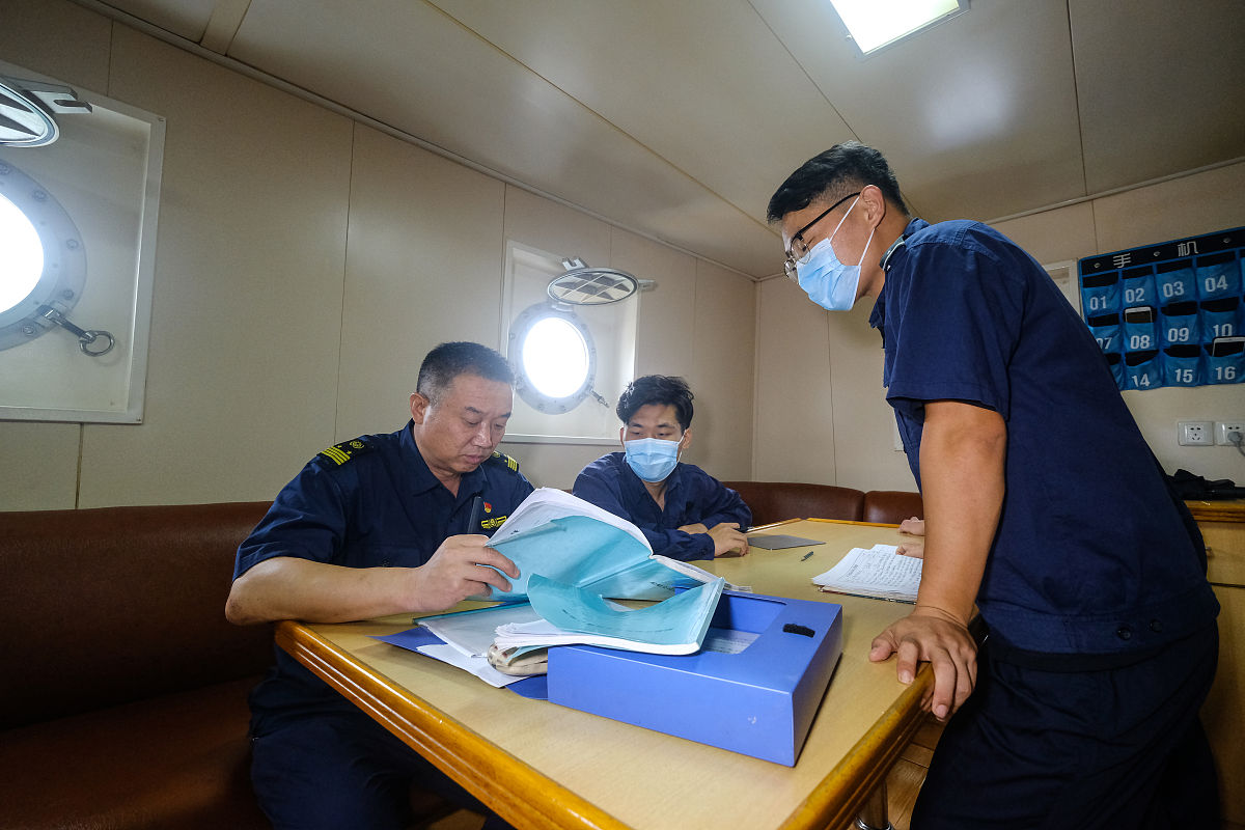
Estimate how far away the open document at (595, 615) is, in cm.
64.8
